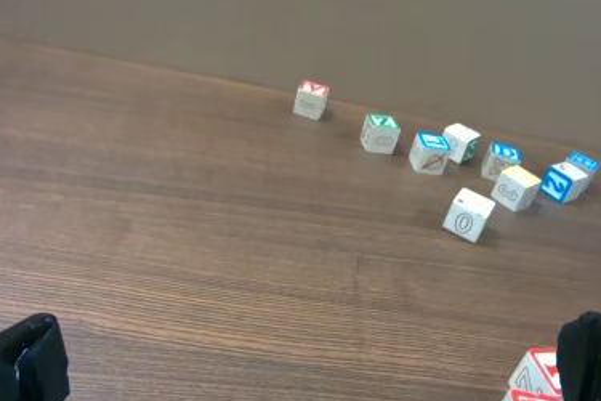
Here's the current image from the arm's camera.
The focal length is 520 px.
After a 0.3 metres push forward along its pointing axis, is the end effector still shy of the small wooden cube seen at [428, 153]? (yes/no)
yes
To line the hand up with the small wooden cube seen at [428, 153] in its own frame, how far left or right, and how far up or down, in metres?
right 0.105, down 0.150
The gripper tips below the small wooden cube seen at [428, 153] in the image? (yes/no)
yes
